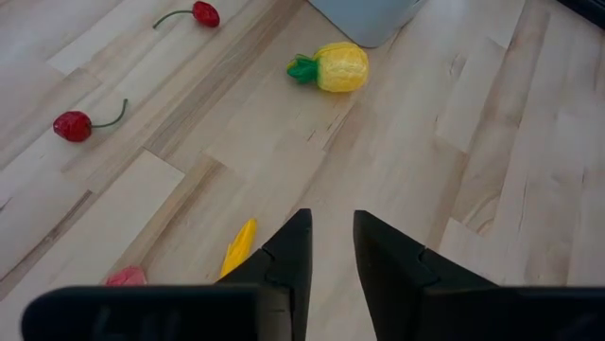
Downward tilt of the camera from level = 66 deg
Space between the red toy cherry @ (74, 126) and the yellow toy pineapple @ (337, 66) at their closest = 14.8 centimetres
